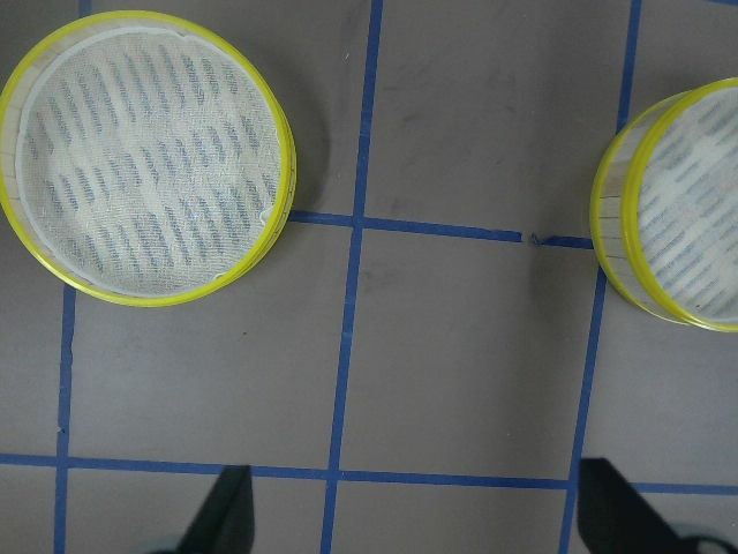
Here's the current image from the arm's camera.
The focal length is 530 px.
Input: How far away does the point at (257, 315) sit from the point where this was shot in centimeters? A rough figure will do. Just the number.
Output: 48
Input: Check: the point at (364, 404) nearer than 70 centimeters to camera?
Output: yes
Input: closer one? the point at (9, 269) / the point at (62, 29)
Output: point at (62, 29)
